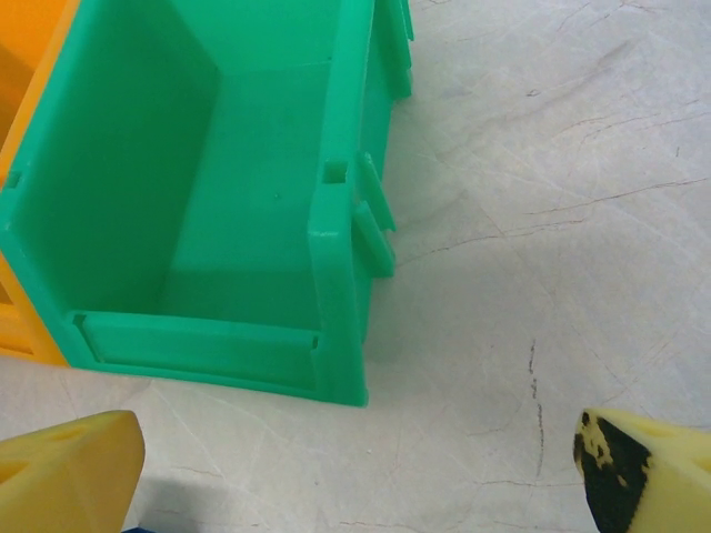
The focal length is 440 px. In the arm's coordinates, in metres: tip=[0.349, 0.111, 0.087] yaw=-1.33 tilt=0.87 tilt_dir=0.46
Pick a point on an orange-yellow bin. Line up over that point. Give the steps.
Orange-yellow bin: at (33, 24)
Going straight down, the gripper lands at: (409, 436)
Error right in the image ≈ -0.174 m
Error up in the image ≈ 0.200 m
Image right, in the arm's axes = (cos(yaw), sin(yaw)) = (cos(-1.33), sin(-1.33)) = (0.238, -0.971)
Image up, in the arm's axes = (-sin(yaw), cos(yaw)) = (0.971, 0.238)
Move = error right × image right + error up × image up = -0.174 × (0.238, -0.971) + 0.200 × (0.971, 0.238) = (0.153, 0.217) m
Goal = tip + move = (0.349, 0.111) + (0.153, 0.217) = (0.502, 0.328) m
Distance to move = √(0.153² + 0.217²) = 0.266 m
Already lined up (within 0.02 m)? 0.266 ≥ 0.02, so no
